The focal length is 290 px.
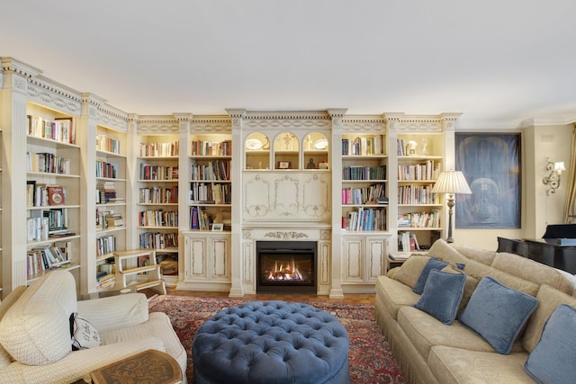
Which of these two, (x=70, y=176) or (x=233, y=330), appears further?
(x=70, y=176)

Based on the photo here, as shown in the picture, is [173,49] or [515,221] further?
[515,221]

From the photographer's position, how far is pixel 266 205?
4137 mm

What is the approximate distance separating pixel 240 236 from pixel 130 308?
1.91m

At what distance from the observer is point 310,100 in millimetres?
3535

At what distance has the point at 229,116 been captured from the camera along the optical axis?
165 inches

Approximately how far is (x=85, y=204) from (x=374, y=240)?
3.73 metres

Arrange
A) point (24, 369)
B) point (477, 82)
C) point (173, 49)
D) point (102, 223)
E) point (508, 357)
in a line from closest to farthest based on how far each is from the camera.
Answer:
point (24, 369), point (508, 357), point (173, 49), point (477, 82), point (102, 223)

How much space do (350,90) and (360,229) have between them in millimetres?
1997

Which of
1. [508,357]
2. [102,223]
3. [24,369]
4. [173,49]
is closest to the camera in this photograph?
[24,369]

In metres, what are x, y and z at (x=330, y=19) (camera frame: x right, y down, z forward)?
(0.28, -1.14, 1.88)

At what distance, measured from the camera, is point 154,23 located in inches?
76.0

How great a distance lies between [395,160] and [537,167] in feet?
6.84

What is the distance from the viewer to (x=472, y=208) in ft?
14.2

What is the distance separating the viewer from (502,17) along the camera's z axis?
185cm

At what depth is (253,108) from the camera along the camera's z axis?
391 centimetres

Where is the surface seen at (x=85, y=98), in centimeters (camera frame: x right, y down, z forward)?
(-241, -111, 339)

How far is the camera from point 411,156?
4172 mm

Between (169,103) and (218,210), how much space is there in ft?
5.56

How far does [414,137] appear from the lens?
14.7ft

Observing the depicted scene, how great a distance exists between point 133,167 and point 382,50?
3750 millimetres

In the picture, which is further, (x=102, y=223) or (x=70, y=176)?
(x=102, y=223)

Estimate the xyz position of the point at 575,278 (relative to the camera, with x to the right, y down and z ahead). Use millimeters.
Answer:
(1756, 528, 1744)
